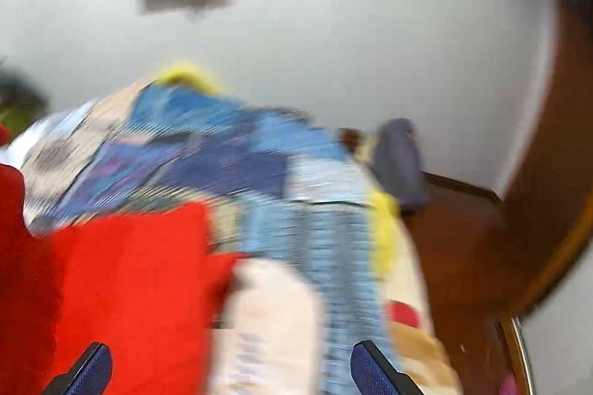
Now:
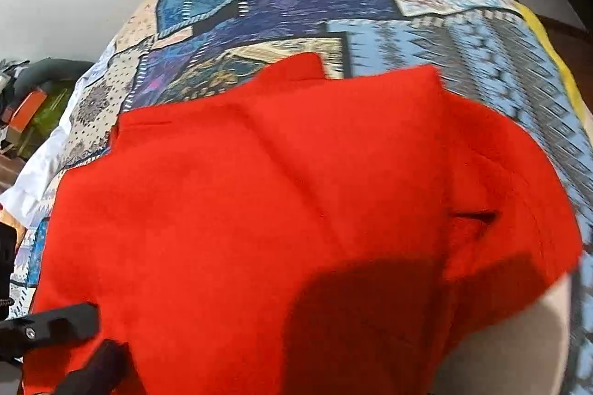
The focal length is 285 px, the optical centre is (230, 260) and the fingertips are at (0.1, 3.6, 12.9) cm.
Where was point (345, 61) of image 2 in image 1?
[239, 227]
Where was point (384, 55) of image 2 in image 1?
[261, 227]
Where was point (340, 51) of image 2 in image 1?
[239, 219]
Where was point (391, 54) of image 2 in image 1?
[265, 227]
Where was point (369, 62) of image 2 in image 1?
[251, 230]
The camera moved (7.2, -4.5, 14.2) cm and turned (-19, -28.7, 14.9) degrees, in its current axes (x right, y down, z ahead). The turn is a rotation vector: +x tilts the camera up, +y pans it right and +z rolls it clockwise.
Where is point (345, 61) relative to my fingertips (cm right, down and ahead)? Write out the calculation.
In image 1: (239, 227)
Lens distortion: too large to triangulate
Estimated depth ≈ 13.4 cm
Right of the camera ≈ 7.2 cm
Down from the camera ≈ -12.4 cm
Offset = (right, down, depth) - fingertips = (7.2, -12.4, 13.4) - (0.1, 3.6, 12.9) = (7.1, -16.0, 0.5) cm
Between the fingers? no
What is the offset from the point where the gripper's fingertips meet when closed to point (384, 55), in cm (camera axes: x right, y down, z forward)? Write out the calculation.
In image 1: (261, 227)
Lens distortion: too large to triangulate
Estimated depth ≈ 13.0 cm
Right of the camera ≈ 10.2 cm
Down from the camera ≈ -13.5 cm
Offset = (right, down, depth) - fingertips = (10.2, -13.5, 13.0) - (0.1, 3.6, 12.9) = (10.1, -17.1, 0.1) cm
Between the fingers? no
